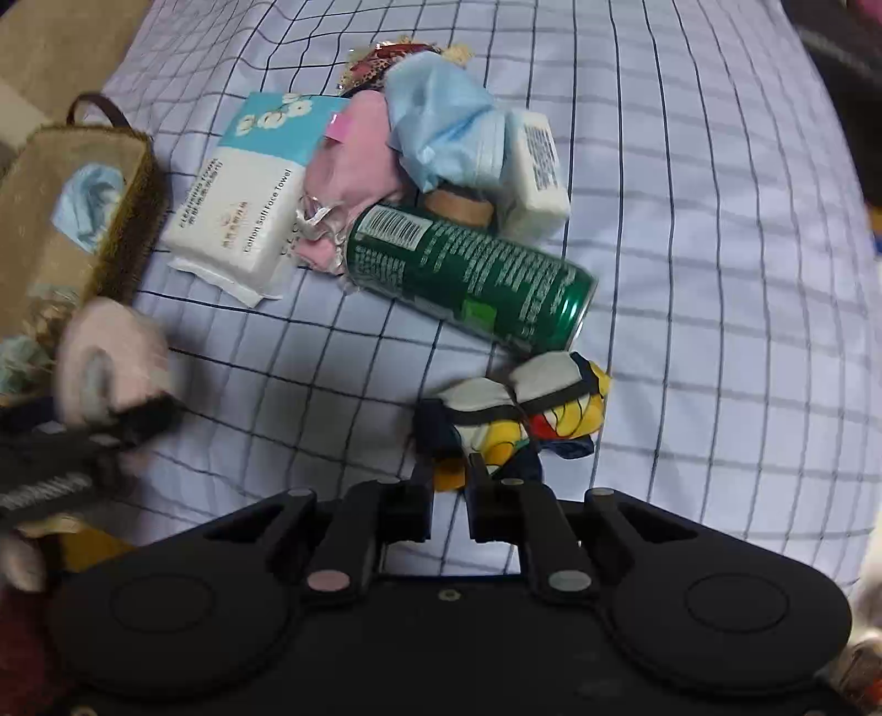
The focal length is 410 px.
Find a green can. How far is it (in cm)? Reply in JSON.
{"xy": [522, 297], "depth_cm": 18.7}
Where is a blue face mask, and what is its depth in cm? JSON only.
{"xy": [448, 125], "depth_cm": 18.7}
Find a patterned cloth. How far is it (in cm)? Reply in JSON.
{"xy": [718, 222], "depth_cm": 21.0}
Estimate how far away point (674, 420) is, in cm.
19.8
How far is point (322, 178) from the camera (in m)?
0.205
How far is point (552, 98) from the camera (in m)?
0.242
